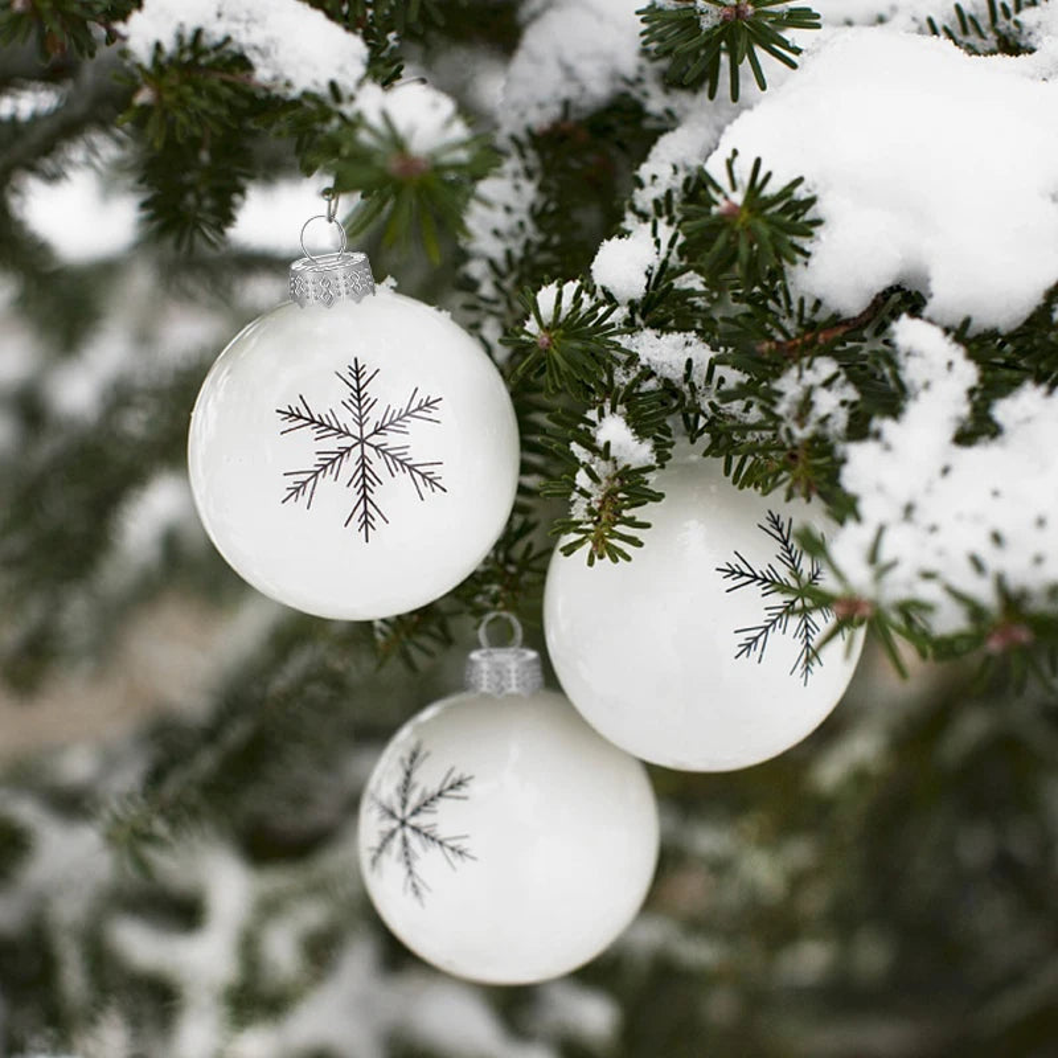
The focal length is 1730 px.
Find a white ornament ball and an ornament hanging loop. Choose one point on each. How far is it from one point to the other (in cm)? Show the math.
White ornament ball: pixel (355, 455), depth ≈ 36.4 cm
Ornament hanging loop: pixel (329, 266), depth ≈ 37.5 cm
Gap across the image ≈ 4.2 cm
Depth gap = 37.5 − 36.4 = 1.1 cm
Distance = √(gap across the image² + depth gap²) = √(4.2² + 1.1²) = 4.3 cm
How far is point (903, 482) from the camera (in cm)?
32.3
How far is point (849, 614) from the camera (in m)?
0.310
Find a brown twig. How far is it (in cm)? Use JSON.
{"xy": [824, 332], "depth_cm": 35.1}
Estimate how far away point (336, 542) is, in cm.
36.5
